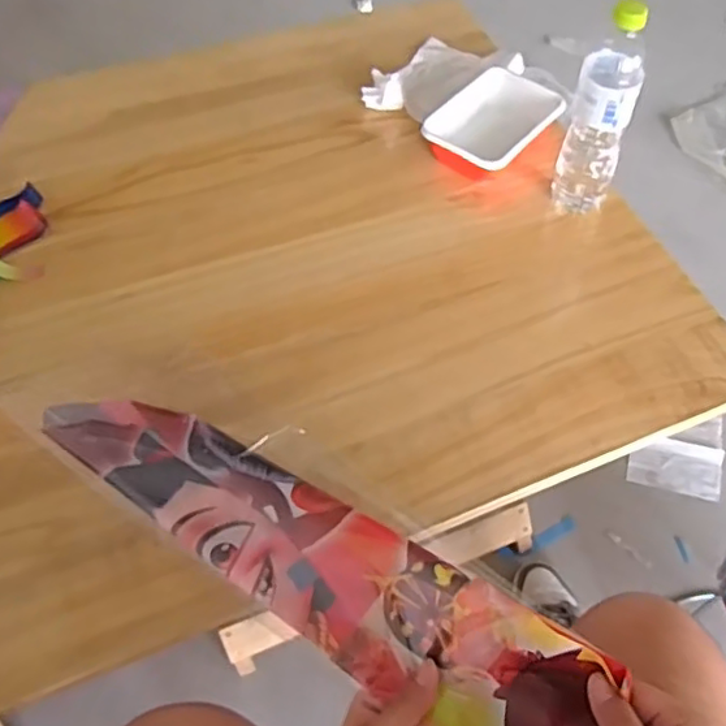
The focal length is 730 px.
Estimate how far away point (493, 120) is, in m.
0.884
